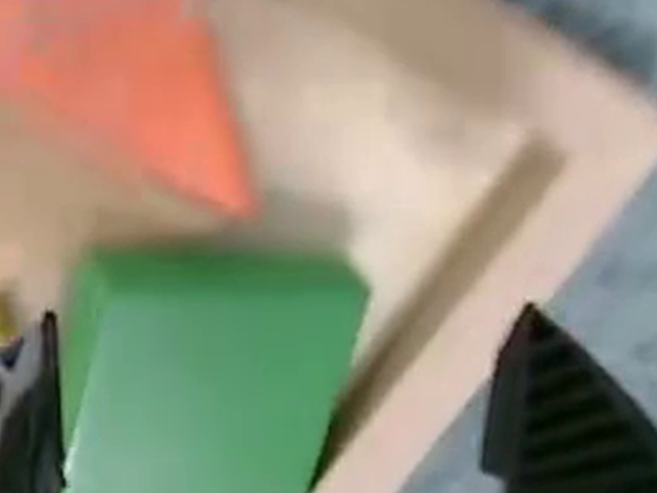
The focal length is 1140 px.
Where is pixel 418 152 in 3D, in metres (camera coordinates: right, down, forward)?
(0.011, -0.011, 0.142)

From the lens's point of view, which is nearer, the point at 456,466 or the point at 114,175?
the point at 114,175

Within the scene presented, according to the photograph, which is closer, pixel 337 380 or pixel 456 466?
pixel 337 380

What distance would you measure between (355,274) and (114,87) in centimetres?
3.9

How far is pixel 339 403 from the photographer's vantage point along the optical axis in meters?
0.16

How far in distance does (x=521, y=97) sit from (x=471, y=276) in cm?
2.3

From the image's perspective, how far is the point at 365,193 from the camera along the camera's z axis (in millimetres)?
144

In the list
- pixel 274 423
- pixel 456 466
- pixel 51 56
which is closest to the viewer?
pixel 51 56

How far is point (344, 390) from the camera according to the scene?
0.16 meters

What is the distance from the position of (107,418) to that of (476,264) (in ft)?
0.16

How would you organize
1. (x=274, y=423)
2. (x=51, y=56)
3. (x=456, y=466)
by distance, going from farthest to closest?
(x=456, y=466) → (x=274, y=423) → (x=51, y=56)

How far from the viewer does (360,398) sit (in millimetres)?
154

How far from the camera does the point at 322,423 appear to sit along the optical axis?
148 millimetres

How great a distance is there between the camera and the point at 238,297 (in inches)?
5.25

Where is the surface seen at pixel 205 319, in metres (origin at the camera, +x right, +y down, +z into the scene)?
(-0.014, 0.009, 0.133)

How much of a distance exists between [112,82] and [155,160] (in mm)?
11

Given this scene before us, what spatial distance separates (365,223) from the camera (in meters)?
0.14

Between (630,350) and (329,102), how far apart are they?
0.06m

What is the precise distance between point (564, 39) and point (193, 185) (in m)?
0.05

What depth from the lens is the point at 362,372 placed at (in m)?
0.15

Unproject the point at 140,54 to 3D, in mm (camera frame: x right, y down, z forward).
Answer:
(-21, -21, 125)

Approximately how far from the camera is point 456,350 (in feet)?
0.49

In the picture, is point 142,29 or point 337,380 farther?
point 337,380
